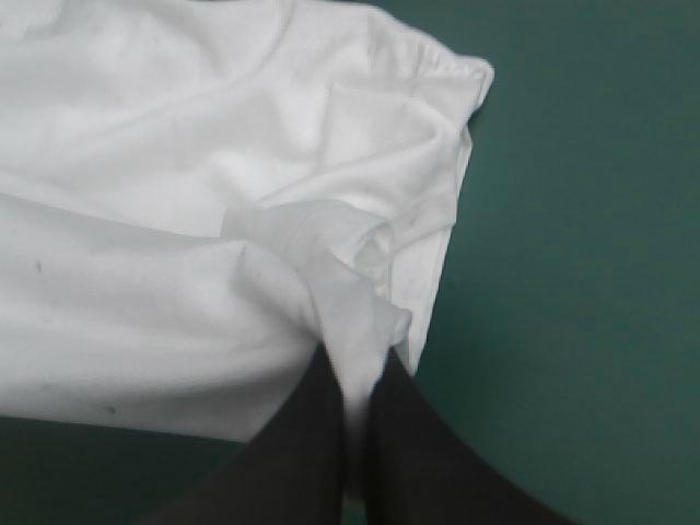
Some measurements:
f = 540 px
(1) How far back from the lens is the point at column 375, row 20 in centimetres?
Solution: about 26.3 cm
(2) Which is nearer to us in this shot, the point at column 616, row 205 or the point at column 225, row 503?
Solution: the point at column 225, row 503
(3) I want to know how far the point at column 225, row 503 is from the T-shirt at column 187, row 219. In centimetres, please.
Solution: about 19.5 cm
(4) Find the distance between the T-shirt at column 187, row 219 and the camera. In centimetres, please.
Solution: about 24.4 cm
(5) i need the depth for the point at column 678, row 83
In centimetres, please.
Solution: about 24.2 cm
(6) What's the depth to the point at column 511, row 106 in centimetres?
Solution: about 25.2 cm
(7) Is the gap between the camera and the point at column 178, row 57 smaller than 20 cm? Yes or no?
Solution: no
